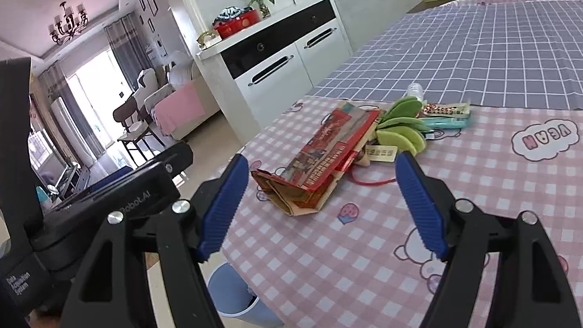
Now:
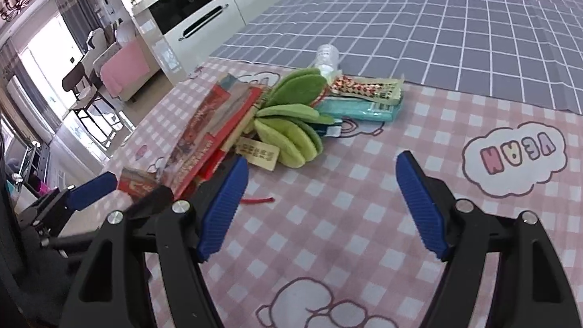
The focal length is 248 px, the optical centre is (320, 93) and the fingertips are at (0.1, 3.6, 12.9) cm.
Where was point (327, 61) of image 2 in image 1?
[416, 94]
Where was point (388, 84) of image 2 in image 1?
[460, 106]
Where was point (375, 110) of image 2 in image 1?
[455, 122]
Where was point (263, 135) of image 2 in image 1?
[385, 139]
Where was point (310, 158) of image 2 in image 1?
[420, 150]
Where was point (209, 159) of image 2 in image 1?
[344, 158]
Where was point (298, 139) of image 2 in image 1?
[414, 138]
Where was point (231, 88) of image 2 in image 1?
[350, 112]
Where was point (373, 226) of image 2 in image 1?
[465, 184]
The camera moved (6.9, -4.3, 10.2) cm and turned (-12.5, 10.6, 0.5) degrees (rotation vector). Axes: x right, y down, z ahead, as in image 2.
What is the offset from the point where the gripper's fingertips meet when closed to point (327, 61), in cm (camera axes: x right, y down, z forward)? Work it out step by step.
Same point in image 1: (416, 94)
Lens distortion: too large to triangulate
Depth ~ 25.4 cm
Right of the camera = (x - centre x) * depth / focal length = (327 - 320) * 25.4 / 248 = 0.7 cm
Down from the camera = (y - centre y) * depth / focal length = (61 - 93) * 25.4 / 248 = -3.3 cm
Offset = (right, down, depth) - fingertips = (0.7, -3.3, 25.4) - (0.1, 3.6, 12.9) = (0.6, -6.9, 12.5) cm
Between the fingers? no
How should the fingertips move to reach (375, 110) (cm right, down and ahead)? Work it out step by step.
Same point in image 1: (455, 122)
Lens distortion: too large to triangulate
Depth ~ 20.0 cm
Right of the camera = (x - centre x) * depth / focal length = (375 - 320) * 20.0 / 248 = 4.4 cm
Down from the camera = (y - centre y) * depth / focal length = (110 - 93) * 20.0 / 248 = 1.4 cm
Offset = (right, down, depth) - fingertips = (4.4, 1.4, 20.0) - (0.1, 3.6, 12.9) = (4.3, -2.2, 7.1) cm
Between the fingers? no
